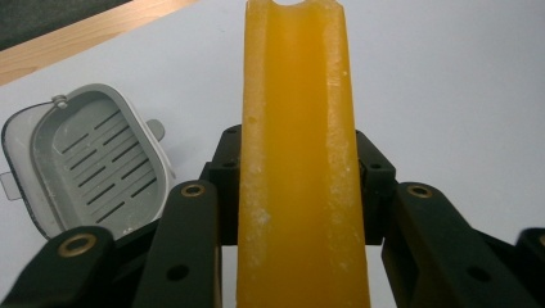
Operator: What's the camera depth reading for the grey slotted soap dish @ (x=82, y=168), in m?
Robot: 0.210 m
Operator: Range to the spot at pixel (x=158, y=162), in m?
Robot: 0.197 m
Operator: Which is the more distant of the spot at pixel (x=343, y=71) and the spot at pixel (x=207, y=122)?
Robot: the spot at pixel (x=207, y=122)
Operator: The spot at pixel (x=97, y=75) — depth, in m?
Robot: 0.270 m
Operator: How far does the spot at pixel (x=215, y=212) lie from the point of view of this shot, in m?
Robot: 0.068 m
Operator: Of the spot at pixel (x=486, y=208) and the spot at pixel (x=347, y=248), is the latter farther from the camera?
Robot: no
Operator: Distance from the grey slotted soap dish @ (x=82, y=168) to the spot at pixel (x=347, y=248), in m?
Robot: 0.215 m
